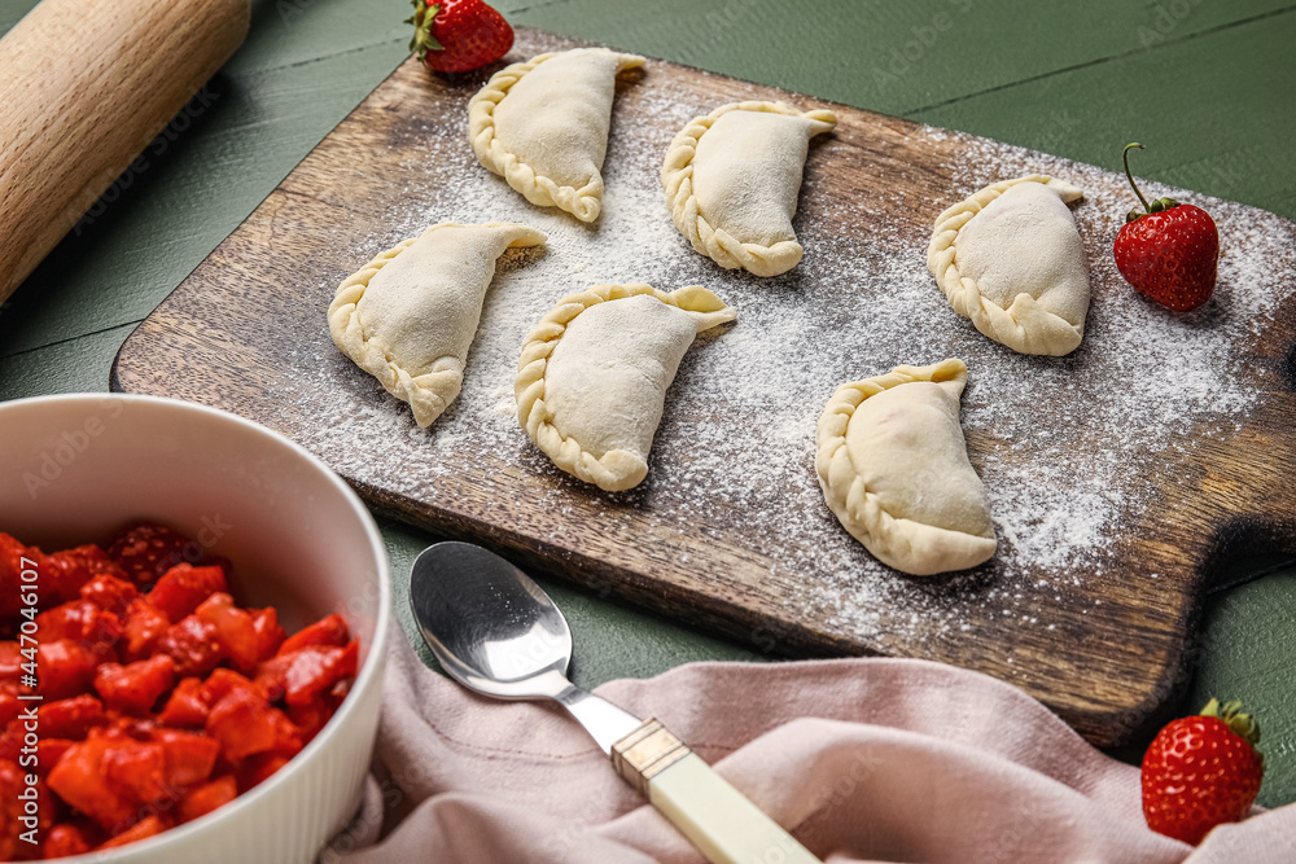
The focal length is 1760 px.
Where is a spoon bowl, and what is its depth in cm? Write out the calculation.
Position in the image: (487, 621)
Edges: (419, 556), (564, 676)
Apparent span = sqrt((564 - 419)^2 + (676 - 556)^2) = 188 px
Actual span: about 5.1 cm
Distance from the camera = focal length * actual span / apparent span = 1760 * 5.1 / 188 = 47.7 cm
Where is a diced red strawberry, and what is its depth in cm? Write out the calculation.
Position in the image: (91, 784)
Edges: (69, 750), (118, 825)
Apparent span = sqrt((118 - 69)^2 + (825 - 750)^2) = 90 px
Actual span: about 1.9 cm
Distance from the camera = focal length * actual span / apparent span = 1760 * 1.9 / 90 = 37.2 cm
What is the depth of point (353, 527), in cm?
40.8
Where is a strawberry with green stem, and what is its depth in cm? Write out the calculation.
Position in the image: (1168, 249)
Edges: (1125, 148), (1196, 307)
Apparent span = sqrt((1196 - 1125)^2 + (307 - 148)^2) = 174 px
Actual span: about 5.4 cm
Distance from the camera = focal length * actual span / apparent span = 1760 * 5.4 / 174 = 54.6 cm
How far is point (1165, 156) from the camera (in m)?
0.61
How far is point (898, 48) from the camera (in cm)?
66.3
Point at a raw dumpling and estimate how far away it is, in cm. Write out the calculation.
Position in the image: (607, 376)
Edges: (552, 459), (695, 285)
Apparent span = sqrt((695 - 552)^2 + (459 - 285)^2) = 225 px
Actual span: about 6.6 cm
Distance from the camera = focal length * actual span / apparent span = 1760 * 6.6 / 225 = 51.6 cm
